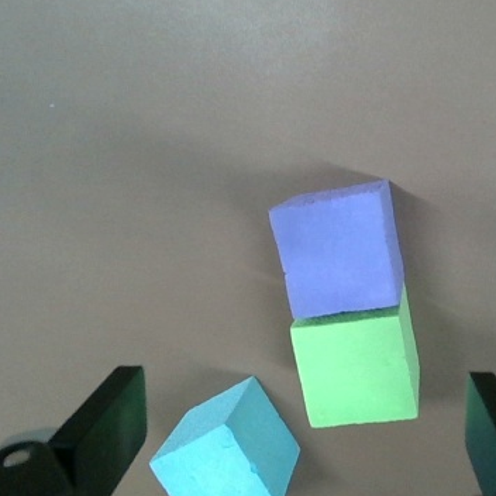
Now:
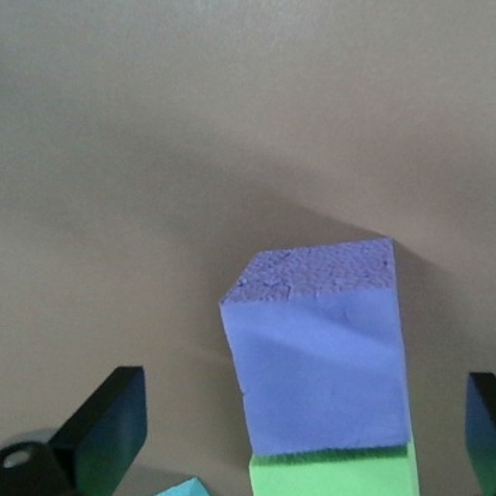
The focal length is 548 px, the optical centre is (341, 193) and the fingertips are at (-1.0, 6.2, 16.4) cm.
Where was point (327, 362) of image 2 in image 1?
[340, 246]
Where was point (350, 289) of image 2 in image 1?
[353, 196]
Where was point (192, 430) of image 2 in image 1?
[249, 337]
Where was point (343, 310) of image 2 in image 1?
[349, 210]
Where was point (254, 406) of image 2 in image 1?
[292, 282]
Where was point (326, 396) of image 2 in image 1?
[340, 271]
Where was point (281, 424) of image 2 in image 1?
[311, 294]
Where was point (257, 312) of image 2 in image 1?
[292, 213]
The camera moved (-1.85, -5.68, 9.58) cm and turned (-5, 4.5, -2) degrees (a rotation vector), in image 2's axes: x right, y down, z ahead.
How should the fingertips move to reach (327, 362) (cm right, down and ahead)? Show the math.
Match in image 1: (340, 246)
Lens distortion: small
With the camera's turn undone = (340, 246) rotated by (5, -4.5, 2) degrees = (296, 197)
Parallax in y = 197 - 362 = -165 px
Pixels from centre = 197 - 193 = 4 px
Depth = (focal length * move down - pixels from centre * move ahead) / parallax = (548 * (-5.68) - 4 * 9.58) / (-165) = (-3112.64 - 38.32) / (-165) = -3150.96 / (-165) = 19.1 cm
Right of the camera = (x - centre x) * depth / focal length = (327 - 341) * 19.1 / 548 = -0.5 cm
Down from the camera = (y - centre y) * depth / focal length = (362 - 193) * 19.1 / 548 = 5.9 cm
From the fingertips = (right, down, depth) - fingertips = (-0.5, 5.9, 19.1) - (-1.0, 6.2, 16.4) = (0.5, -0.3, 2.7) cm
Between the fingers? no
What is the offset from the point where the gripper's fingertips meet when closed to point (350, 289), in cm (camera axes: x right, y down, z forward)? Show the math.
Match in image 1: (353, 196)
Lens distortion: small
With the camera's turn undone = (353, 196) rotated by (5, -4.5, 2) degrees = (311, 148)
Parallax in y = 148 - 289 = -141 px
Pixels from centre = 148 - 193 = -45 px
Depth = (focal length * move down - pixels from centre * move ahead) / parallax = (548 * (-5.68) - (-45) * 9.58) / (-141) = (-3112.64 - (-431.1)) / (-141) = -2681.54 / (-141) = 19.0 cm
Right of the camera = (x - centre x) * depth / focal length = (350 - 341) * 19.0 / 548 = 0.3 cm
Down from the camera = (y - centre y) * depth / focal length = (289 - 193) * 19.0 / 548 = 3.3 cm
From the fingertips = (right, down, depth) - fingertips = (0.3, 3.3, 19.0) - (-1.0, 6.2, 16.4) = (1.3, -2.9, 2.6) cm
Between the fingers? no
